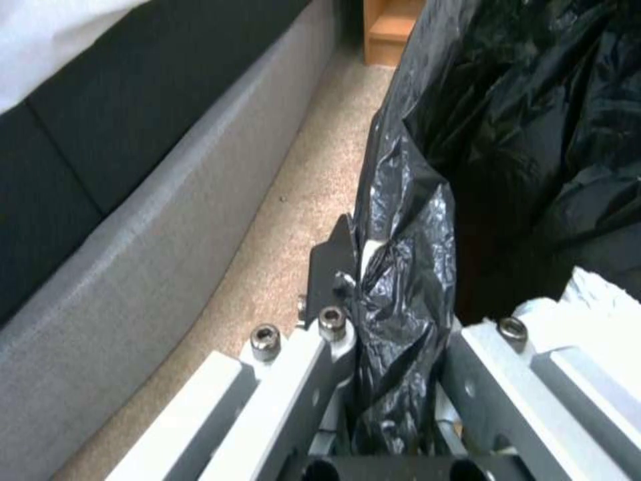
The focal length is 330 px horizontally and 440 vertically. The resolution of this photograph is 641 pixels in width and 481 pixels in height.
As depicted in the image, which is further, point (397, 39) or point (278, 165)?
point (397, 39)

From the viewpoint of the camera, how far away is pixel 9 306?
0.298 metres

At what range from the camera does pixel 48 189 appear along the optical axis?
302 mm

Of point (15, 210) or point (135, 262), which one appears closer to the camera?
point (15, 210)

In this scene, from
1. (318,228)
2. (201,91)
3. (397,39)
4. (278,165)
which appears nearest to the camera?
(201,91)

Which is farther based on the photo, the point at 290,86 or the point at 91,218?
the point at 290,86

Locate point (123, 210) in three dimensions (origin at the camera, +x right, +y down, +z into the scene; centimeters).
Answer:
(-22.4, -2.6, 36.5)

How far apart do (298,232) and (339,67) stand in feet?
1.447

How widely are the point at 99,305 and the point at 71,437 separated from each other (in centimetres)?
15.0

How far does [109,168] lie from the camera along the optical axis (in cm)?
34.7

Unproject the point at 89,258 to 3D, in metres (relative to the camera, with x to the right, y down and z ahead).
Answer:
(-0.243, 0.014, 0.337)

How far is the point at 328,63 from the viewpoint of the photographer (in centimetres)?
85.0

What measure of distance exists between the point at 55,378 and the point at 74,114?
0.213 meters

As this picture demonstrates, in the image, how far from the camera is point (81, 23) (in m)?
0.275

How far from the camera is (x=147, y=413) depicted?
424mm

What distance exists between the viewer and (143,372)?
43.6 centimetres

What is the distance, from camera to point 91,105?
31.3 cm

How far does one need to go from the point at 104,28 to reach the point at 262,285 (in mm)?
311

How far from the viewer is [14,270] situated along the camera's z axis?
294mm

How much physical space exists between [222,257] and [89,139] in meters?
0.228

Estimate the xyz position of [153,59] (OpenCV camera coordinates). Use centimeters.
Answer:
(-18.5, -15.2, 35.6)

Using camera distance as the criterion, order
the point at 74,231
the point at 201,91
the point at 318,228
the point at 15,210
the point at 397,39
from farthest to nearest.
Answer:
the point at 397,39
the point at 318,228
the point at 201,91
the point at 74,231
the point at 15,210

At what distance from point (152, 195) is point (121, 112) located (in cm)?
7.5
